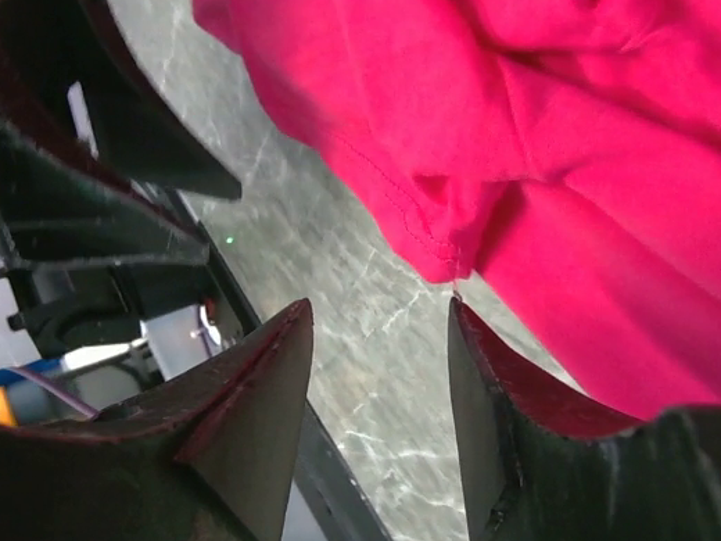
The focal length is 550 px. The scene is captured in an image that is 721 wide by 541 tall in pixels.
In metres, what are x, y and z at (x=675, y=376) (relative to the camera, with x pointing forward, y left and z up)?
(0.144, -0.086, -0.029)

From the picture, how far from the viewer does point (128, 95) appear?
26.2 centimetres

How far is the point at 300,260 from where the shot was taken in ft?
1.12

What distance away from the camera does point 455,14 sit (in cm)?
14.8

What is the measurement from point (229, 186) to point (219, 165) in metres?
0.01

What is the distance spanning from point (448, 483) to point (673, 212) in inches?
7.73

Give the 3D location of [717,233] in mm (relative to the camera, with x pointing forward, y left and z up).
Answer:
(119, -82, 8)

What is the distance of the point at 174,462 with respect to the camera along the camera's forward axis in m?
0.07

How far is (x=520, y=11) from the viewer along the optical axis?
0.13 m

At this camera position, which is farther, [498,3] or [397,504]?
[397,504]

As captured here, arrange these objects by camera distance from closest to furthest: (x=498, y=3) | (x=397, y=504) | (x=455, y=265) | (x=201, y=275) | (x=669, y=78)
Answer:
1. (x=669, y=78)
2. (x=498, y=3)
3. (x=455, y=265)
4. (x=397, y=504)
5. (x=201, y=275)

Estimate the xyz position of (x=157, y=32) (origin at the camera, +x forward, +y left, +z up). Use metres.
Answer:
(0.435, 0.161, 0.189)

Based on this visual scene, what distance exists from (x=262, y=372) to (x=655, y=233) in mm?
99

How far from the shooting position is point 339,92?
0.694 ft

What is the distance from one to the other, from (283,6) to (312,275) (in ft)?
0.53

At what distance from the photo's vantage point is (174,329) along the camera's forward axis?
732mm

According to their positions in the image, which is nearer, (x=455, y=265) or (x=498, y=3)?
(x=498, y=3)

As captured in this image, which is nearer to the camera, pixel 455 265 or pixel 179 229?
pixel 455 265

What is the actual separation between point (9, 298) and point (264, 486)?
396 mm

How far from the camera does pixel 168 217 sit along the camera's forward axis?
242mm

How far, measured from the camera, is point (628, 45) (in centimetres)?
11.6

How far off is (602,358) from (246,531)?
116 mm

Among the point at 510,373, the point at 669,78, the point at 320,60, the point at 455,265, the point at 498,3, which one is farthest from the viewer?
the point at 320,60
